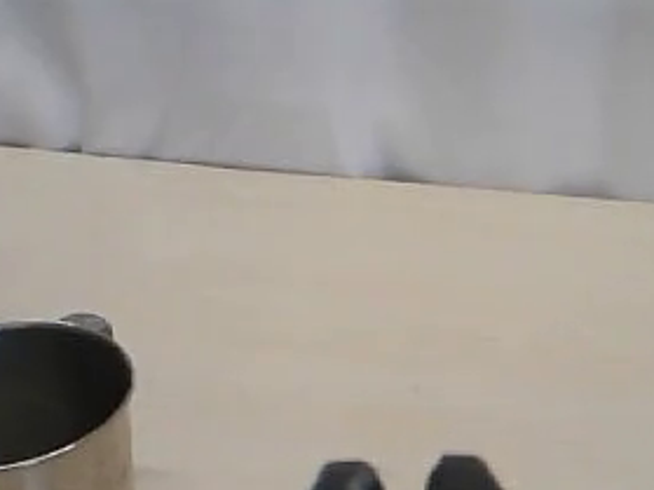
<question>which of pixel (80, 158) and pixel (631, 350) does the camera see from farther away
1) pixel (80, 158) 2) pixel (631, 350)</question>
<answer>1)</answer>
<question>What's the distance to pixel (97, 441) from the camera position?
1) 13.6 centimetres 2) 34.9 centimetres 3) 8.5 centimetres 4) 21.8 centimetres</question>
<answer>2)</answer>
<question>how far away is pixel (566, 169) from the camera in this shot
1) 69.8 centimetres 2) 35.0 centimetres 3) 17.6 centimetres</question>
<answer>1)</answer>
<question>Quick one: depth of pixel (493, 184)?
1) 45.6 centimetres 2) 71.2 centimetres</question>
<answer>2)</answer>
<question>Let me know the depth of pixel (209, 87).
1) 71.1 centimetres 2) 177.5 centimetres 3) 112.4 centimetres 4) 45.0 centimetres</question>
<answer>1)</answer>
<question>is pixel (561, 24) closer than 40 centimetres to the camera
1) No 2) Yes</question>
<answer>1)</answer>
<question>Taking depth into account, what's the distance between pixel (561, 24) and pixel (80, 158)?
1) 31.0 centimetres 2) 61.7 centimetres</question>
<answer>1)</answer>
